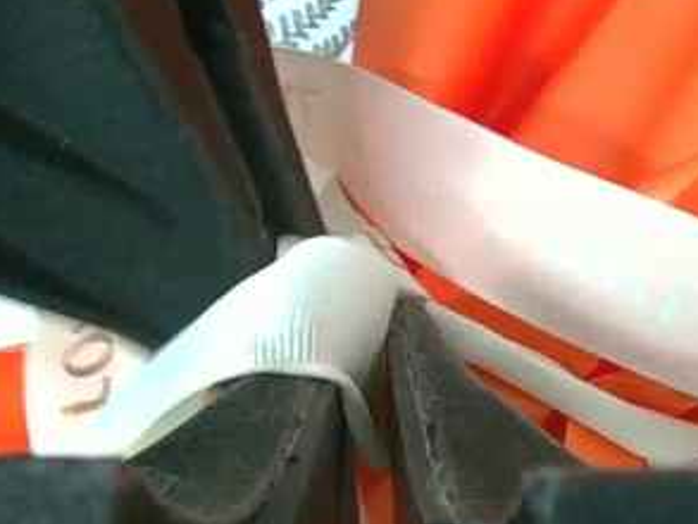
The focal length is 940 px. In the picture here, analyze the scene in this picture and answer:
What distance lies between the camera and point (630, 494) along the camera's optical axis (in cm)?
3.9

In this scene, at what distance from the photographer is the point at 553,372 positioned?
15.9 centimetres

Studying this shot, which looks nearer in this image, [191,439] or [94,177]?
[191,439]

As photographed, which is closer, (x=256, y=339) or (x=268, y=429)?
(x=268, y=429)

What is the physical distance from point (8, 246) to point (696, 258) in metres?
0.106

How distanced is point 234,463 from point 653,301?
0.272 ft

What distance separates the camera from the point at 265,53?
14.0cm

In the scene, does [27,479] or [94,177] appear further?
[94,177]

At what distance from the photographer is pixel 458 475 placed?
3.14 inches

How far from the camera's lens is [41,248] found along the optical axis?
0.468ft

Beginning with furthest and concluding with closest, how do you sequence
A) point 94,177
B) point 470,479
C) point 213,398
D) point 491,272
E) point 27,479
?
point 491,272, point 94,177, point 213,398, point 470,479, point 27,479

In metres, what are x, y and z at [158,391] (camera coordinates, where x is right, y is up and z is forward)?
(-0.023, -0.016, 0.117)

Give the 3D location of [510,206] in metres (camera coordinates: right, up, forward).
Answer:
(0.028, 0.010, 0.159)

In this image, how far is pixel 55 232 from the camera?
0.460 ft

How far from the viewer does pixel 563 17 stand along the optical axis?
0.199 m

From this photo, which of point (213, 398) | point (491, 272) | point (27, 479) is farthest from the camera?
point (491, 272)

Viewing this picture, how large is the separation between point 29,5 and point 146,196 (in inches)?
1.19

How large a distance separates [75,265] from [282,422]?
61 mm

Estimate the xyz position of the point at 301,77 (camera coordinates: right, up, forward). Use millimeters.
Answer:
(-9, 36, 181)

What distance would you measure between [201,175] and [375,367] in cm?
3.5

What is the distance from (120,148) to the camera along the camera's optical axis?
12.9cm

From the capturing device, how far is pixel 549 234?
153 mm

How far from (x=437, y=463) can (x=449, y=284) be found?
85 millimetres
